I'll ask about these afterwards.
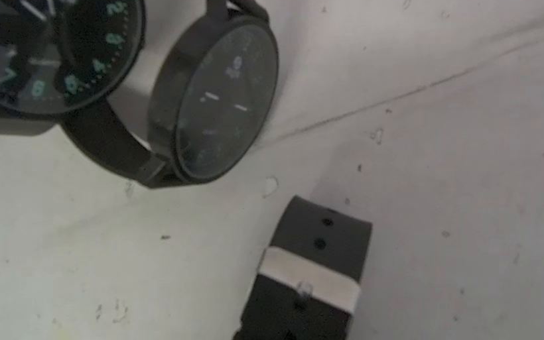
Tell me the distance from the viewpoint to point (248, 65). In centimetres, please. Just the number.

11

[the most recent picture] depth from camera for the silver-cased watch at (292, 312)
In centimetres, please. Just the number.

9

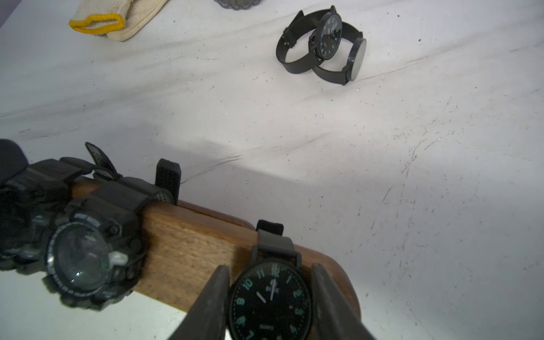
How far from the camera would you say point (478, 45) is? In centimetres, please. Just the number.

23

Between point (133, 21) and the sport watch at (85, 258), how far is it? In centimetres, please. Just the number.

31

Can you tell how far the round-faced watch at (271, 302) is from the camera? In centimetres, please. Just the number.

8

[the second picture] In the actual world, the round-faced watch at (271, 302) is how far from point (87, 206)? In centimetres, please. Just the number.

11

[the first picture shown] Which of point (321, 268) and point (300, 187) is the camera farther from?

point (300, 187)

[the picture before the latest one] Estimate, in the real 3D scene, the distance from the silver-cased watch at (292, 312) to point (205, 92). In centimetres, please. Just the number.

5

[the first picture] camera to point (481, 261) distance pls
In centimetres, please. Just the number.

12

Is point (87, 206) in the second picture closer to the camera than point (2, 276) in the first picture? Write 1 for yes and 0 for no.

1

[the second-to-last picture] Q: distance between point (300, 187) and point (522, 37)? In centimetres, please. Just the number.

7

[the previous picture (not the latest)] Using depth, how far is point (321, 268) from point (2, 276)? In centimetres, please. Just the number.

10

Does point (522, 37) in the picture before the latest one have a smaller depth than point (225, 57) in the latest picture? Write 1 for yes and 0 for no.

1

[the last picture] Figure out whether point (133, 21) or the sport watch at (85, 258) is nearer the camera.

sport watch at (85, 258)

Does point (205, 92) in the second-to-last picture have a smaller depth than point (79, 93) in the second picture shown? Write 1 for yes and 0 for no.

1

